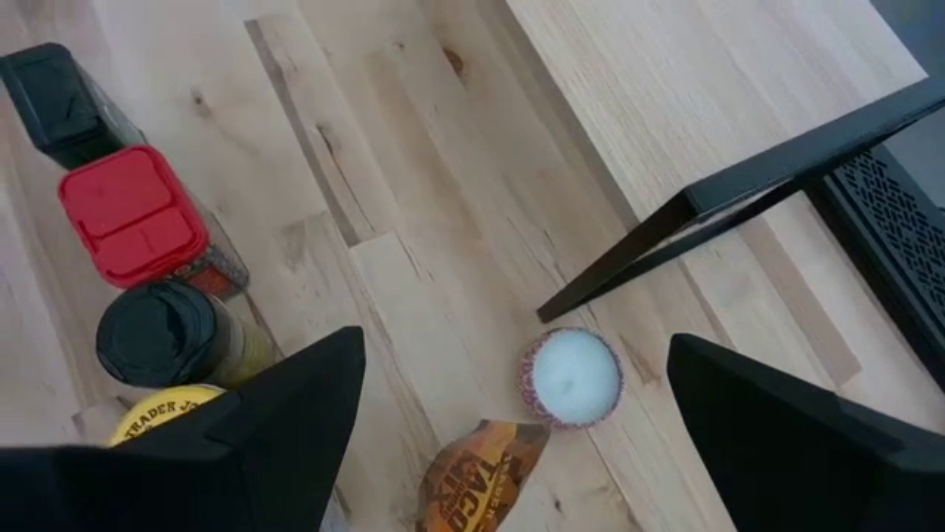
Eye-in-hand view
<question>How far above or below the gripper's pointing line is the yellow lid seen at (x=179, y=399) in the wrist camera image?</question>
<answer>55 millimetres down</answer>
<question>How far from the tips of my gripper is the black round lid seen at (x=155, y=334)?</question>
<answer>about 160 millimetres</answer>
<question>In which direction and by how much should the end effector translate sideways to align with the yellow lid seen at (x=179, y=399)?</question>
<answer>124 millimetres left</answer>
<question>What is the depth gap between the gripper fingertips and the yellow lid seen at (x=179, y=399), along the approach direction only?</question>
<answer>about 56 millimetres</answer>
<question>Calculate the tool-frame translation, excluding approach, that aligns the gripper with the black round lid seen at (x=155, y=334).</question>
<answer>138 millimetres left, 35 millimetres down</answer>
